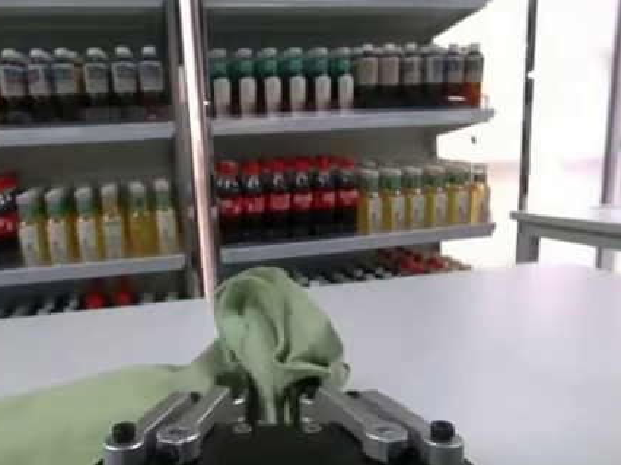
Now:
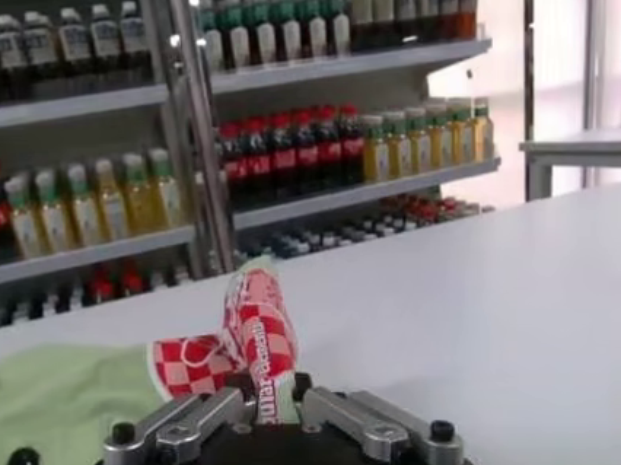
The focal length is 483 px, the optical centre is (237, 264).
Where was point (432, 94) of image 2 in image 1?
[439, 155]
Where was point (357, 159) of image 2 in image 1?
[351, 210]
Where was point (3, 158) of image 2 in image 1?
[21, 173]
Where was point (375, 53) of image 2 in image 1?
[377, 112]
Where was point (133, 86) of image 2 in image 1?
[144, 121]
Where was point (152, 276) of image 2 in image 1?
[143, 295]
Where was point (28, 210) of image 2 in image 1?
[35, 223]
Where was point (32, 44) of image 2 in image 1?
[58, 76]
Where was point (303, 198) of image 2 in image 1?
[293, 241]
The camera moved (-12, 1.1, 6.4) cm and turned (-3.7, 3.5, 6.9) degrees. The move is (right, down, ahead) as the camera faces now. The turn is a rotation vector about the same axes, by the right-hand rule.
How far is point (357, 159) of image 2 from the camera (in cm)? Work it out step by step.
Match in image 1: (351, 210)
Lens distortion: small
Without the rotation = (351, 210) rotated by (3.7, -3.5, -6.9) degrees = (312, 167)
Shift in x = 312 - 357 = -45 px
Pixels from centre = 312 - 237 = 75 px
Depth = (focal length × move right - pixels from centre × move ahead) / shift = (483 × (-12) - 75 × 6.4) / (-45) = (-5796 - 480) / (-45) = -6276 / (-45) = 139.5 cm
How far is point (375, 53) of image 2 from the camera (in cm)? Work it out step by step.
Match in image 1: (377, 112)
Lens distortion: small
Without the rotation = (377, 112) rotated by (3.7, -3.5, -6.9) degrees = (327, 65)
Shift in x = 327 - 375 = -48 px
Pixels from centre = 327 - 237 = 90 px
Depth = (focal length × move right - pixels from centre × move ahead) / shift = (483 × (-12) - 90 × 6.4) / (-48) = (-5796 - 576) / (-48) = -6372 / (-48) = 132.8 cm
